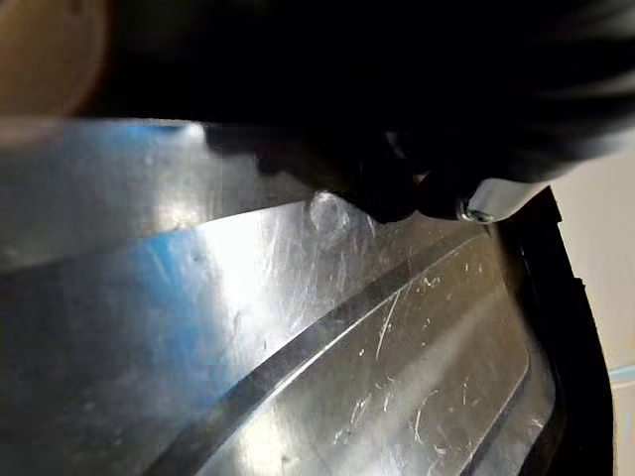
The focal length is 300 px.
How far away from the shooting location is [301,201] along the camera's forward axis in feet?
0.255

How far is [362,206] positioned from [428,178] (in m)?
0.022

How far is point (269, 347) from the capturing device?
6.5cm

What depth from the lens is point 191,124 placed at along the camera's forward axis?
0.063 meters

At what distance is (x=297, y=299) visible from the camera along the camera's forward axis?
7.2 cm

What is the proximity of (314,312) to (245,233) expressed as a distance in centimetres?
2.6

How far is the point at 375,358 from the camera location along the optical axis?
0.087m

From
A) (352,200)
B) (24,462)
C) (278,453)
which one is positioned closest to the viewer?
(24,462)

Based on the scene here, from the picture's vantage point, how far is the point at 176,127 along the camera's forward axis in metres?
0.061

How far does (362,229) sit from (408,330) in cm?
3.8

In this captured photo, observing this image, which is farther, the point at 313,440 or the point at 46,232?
the point at 313,440

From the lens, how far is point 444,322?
0.368 ft

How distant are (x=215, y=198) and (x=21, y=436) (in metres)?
0.047

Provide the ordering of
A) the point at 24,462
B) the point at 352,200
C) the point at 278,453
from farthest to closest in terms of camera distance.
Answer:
the point at 352,200
the point at 278,453
the point at 24,462

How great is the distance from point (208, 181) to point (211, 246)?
14mm

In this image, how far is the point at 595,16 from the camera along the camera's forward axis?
0.130 ft

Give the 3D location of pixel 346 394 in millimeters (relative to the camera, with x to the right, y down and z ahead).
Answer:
(5, 38, 77)

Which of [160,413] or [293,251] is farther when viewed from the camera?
[293,251]

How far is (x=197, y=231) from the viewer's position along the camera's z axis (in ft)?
0.197

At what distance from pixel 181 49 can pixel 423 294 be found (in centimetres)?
9.8

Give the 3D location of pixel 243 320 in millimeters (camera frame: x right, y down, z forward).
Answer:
(-18, 16, 63)

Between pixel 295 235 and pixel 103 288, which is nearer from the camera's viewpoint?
pixel 103 288

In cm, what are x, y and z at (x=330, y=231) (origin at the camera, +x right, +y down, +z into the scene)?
(0.1, -0.4, 8.2)
